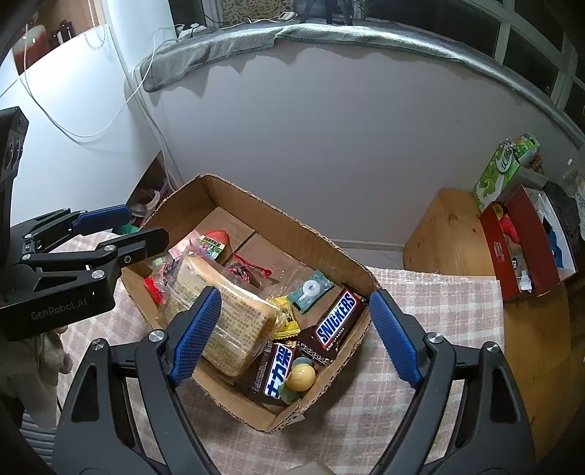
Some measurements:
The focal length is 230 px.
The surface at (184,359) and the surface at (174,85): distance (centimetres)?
Going straight from the surface at (184,359) to the surface at (174,85) covers 65.1 centimeters.
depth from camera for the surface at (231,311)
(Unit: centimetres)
Looking through the camera, the surface at (231,311) is about 17.5 centimeters away.
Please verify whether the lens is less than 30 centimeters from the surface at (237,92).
no
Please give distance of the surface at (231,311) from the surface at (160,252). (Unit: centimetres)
The distance of the surface at (231,311) from the surface at (160,252) is about 7.7 centimeters.
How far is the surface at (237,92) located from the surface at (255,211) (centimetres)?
A string stretched from the surface at (237,92) to the surface at (255,211) would measure 40.7 centimeters.
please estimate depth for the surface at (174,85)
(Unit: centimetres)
The surface at (174,85) sits 45.4 centimeters from the camera.
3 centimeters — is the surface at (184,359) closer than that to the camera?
no
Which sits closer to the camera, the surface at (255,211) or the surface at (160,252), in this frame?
Of the surface at (160,252) and the surface at (255,211), the one nearer the lens is the surface at (160,252).
